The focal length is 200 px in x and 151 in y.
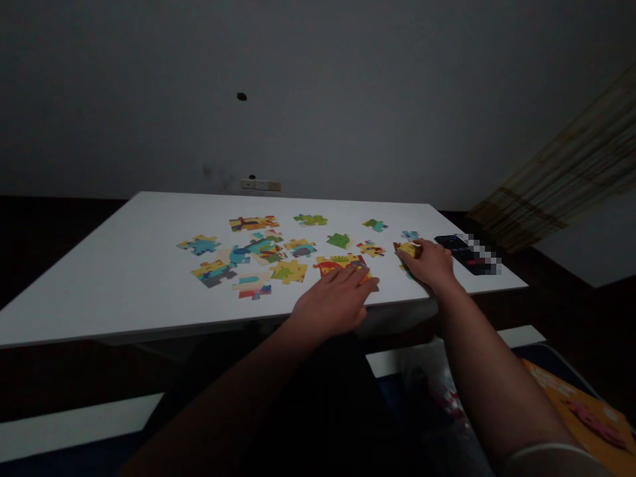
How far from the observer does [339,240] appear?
0.485 m

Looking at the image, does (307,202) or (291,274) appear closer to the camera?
(291,274)

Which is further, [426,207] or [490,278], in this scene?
[426,207]

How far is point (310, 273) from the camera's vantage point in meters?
0.399

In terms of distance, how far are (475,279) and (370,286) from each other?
0.302m

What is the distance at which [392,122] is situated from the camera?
1.555m

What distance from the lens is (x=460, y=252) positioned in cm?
49.3

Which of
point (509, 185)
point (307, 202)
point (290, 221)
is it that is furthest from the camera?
point (509, 185)

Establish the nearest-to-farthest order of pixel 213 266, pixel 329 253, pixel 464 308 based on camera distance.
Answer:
pixel 464 308
pixel 213 266
pixel 329 253

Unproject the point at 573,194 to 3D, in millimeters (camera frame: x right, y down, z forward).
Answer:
(1718, -392, 1210)

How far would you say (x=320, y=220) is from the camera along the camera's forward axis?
54.8 centimetres

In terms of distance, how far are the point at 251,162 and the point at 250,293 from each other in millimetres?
1286

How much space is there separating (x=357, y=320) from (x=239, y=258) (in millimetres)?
259

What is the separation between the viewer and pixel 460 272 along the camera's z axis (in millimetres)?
471

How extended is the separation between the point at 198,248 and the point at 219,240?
4.4 cm

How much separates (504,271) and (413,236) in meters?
0.239

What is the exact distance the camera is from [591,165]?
3.609ft

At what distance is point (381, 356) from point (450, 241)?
1.431 feet

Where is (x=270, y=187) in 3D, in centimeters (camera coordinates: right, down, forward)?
(-32.1, -45.9, 142.1)

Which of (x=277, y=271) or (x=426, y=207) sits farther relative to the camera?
(x=426, y=207)

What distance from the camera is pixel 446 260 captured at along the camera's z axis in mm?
417

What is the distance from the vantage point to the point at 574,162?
1.171 metres

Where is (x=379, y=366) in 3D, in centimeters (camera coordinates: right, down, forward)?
(15.3, 41.5, 49.7)
